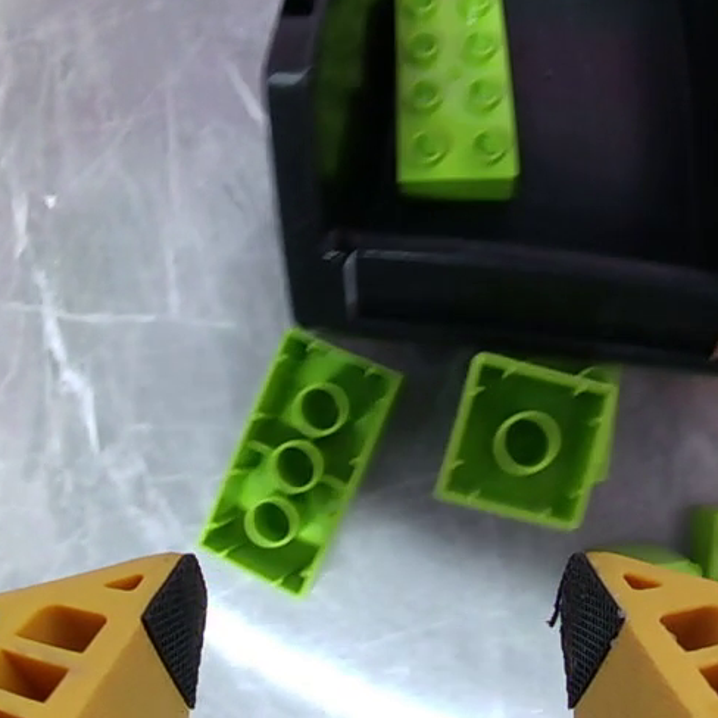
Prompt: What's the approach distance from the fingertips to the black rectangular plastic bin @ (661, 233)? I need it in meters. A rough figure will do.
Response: ~0.10 m

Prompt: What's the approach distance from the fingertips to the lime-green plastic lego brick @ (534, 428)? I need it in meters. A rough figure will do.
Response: ~0.04 m

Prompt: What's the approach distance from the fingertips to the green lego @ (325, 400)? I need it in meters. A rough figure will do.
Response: ~0.07 m

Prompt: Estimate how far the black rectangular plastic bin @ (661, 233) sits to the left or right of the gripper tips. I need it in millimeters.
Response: right by 82 mm

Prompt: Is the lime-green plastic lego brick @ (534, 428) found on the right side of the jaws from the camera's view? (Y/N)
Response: Y

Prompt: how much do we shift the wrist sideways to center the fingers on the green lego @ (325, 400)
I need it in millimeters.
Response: left by 15 mm

